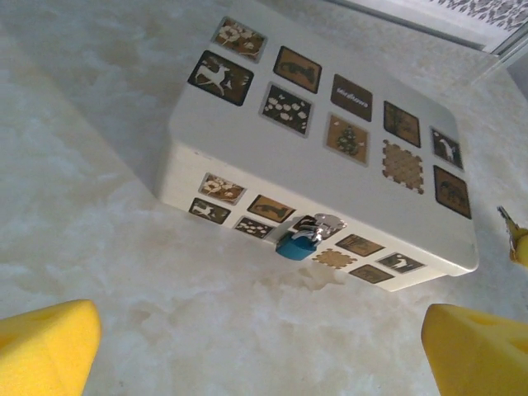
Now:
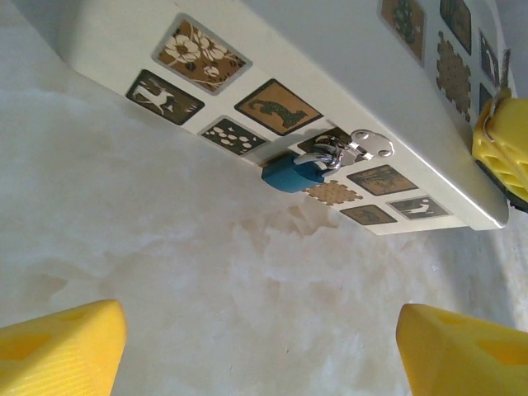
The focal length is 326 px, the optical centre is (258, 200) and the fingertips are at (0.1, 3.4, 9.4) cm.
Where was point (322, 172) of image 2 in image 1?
[313, 243]
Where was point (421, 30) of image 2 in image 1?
[365, 143]
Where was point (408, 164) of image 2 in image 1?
[363, 231]
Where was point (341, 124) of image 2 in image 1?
[306, 212]
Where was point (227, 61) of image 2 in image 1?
[234, 188]
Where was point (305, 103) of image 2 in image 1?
[282, 204]
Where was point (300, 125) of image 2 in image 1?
[287, 215]
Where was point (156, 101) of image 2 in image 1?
[205, 212]
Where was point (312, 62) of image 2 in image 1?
[271, 183]
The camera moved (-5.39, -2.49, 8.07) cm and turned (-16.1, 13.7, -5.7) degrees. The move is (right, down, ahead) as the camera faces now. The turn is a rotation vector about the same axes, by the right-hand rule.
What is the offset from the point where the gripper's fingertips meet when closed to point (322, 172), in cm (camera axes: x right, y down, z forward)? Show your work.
In image 1: (313, 243)
Lens distortion: small
With the camera's turn undone = (313, 243) rotated by (16.1, -13.7, 5.7) degrees = (234, 152)
Shift in x = 234 - 322 = -88 px
Pixels from centre = 234 - 258 = -24 px
Depth = (focal length * move right - pixels from centre * move ahead) / shift = (326 * (-5.39) - (-24) * 8.07) / (-88) = (-1757.14 - (-193.68)) / (-88) = -1563.46 / (-88) = 17.8 cm
Right of the camera = (x - centre x) * depth / focal length = (322 - 258) * 17.8 / 326 = 3.5 cm
Down from the camera = (y - centre y) * depth / focal length = (172 - 200) * 17.8 / 326 = -1.5 cm
From the fingertips = (right, down, depth) - fingertips = (3.5, -1.5, 17.8) - (0.1, 3.4, 9.4) = (3.4, -4.9, 8.4) cm
Between the fingers? no
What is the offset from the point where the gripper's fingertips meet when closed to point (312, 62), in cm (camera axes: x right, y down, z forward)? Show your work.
In image 1: (271, 183)
Lens distortion: small
With the camera's turn undone = (271, 183) rotated by (16.1, -13.7, 5.7) degrees = (197, 83)
Shift in x = 197 - 312 = -115 px
Pixels from centre = 197 - 258 = -61 px
Depth = (focal length * move right - pixels from centre * move ahead) / shift = (326 * (-5.39) - (-61) * 8.07) / (-115) = (-1757.14 - (-492.27)) / (-115) = -1264.87 / (-115) = 11.0 cm
Right of the camera = (x - centre x) * depth / focal length = (312 - 258) * 11.0 / 326 = 1.8 cm
Down from the camera = (y - centre y) * depth / focal length = (62 - 200) * 11.0 / 326 = -4.7 cm
From the fingertips = (right, down, depth) - fingertips = (1.8, -4.7, 11.0) - (0.1, 3.4, 9.4) = (1.7, -8.1, 1.6) cm
Between the fingers? no
